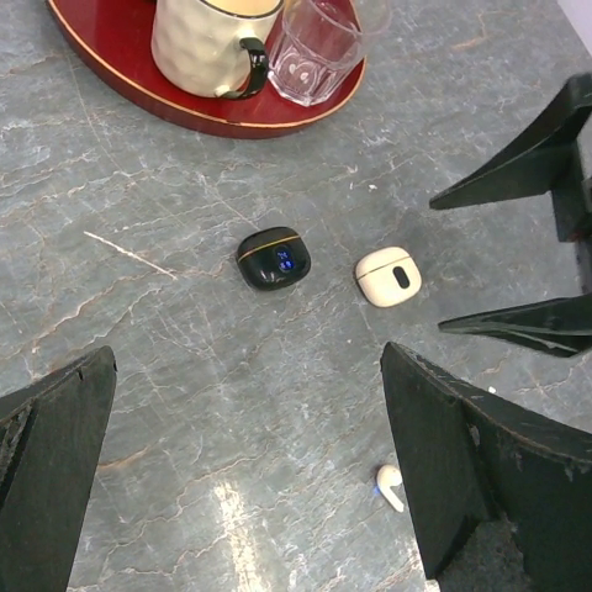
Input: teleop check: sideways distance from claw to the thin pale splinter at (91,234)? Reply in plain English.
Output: The TCP must translate sideways to align with the thin pale splinter at (91,234), by 0.108 m left.
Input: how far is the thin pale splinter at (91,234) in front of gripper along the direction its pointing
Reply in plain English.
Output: Projected onto the approach axis, the distance from the fingertips to the thin pale splinter at (91,234) comes to 0.161 m.
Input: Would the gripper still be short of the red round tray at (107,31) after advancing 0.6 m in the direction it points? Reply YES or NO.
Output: NO.
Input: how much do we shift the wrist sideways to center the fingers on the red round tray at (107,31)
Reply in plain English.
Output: Laterally, the red round tray at (107,31) lies away from the gripper tips by 0.117 m left.
